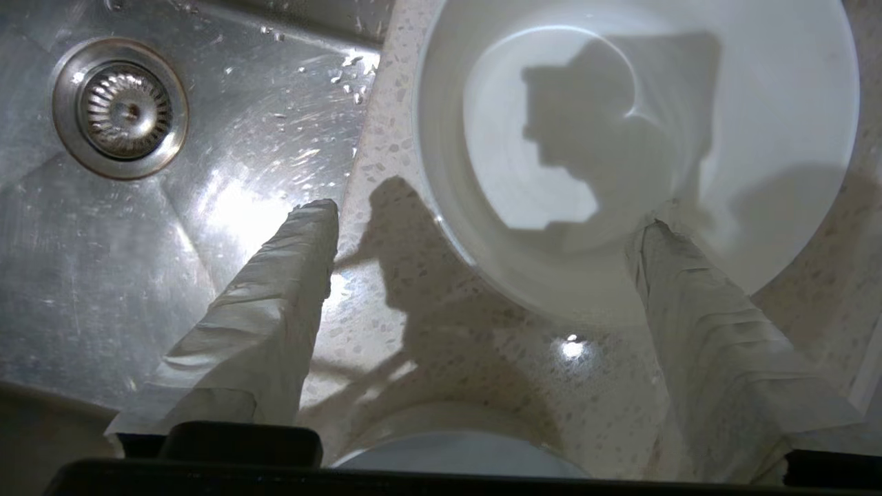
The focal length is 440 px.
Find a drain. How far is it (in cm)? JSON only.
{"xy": [118, 97], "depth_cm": 37.2}
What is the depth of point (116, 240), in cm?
39.0
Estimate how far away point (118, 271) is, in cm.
39.2
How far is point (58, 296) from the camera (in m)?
0.397
